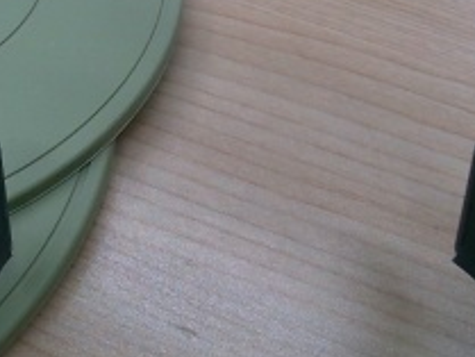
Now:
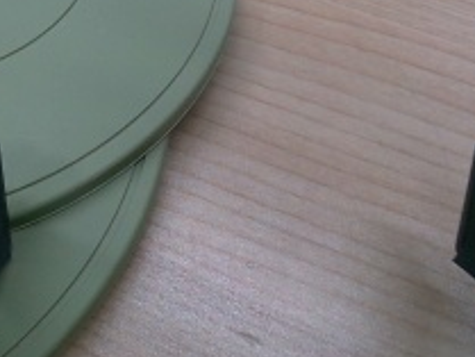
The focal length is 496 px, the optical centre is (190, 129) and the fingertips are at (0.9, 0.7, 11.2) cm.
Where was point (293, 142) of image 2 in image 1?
[235, 146]
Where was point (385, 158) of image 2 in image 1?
[321, 159]
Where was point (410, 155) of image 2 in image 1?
[344, 157]
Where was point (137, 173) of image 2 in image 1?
[83, 177]
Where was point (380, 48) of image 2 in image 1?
[321, 56]
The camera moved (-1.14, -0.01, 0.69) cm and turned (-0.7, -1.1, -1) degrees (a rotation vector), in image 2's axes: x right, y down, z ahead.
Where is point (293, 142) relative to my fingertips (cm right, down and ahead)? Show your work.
Same point in image 1: (235, 146)
Lens distortion: small
With the camera's turn undone = (235, 146) rotated by (0.7, 1.1, 1) degrees = (244, 141)
Shift in x = 244 - 293 = -49 px
Pixels from centre = 244 - 190 = 54 px
Depth = (focal length · move right - pixels from centre · move ahead) / shift = (496 · (-1.14) - 54 · 0.69) / (-49) = (-565.44 - 37.26) / (-49) = -602.7 / (-49) = 12.3 cm
Right of the camera = (x - centre x) · depth / focal length = (293 - 190) · 12.3 / 496 = 2.6 cm
Down from the camera = (y - centre y) · depth / focal length = (142 - 129) · 12.3 / 496 = 0.3 cm
From the fingertips = (right, down, depth) - fingertips = (2.6, 0.3, 12.3) - (0.9, 0.7, 11.2) = (1.7, -0.4, 1.1) cm
Between the fingers? maybe
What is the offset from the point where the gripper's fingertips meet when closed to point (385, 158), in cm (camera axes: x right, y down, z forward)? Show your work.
Same point in image 1: (321, 159)
Lens distortion: small
With the camera's turn undone = (321, 159) rotated by (0.7, 1.1, 1) degrees = (331, 155)
Shift in x = 331 - 385 = -54 px
Pixels from centre = 331 - 190 = 141 px
Depth = (focal length · move right - pixels from centre · move ahead) / shift = (496 · (-1.14) - 141 · 0.69) / (-54) = (-565.44 - 97.29) / (-54) = -662.73 / (-54) = 12.3 cm
Right of the camera = (x - centre x) · depth / focal length = (385 - 190) · 12.3 / 496 = 4.8 cm
Down from the camera = (y - centre y) · depth / focal length = (158 - 129) · 12.3 / 496 = 0.7 cm
From the fingertips = (right, down, depth) - fingertips = (4.8, 0.7, 12.3) - (0.9, 0.7, 11.2) = (3.9, 0.0, 1.1) cm
Between the fingers? maybe
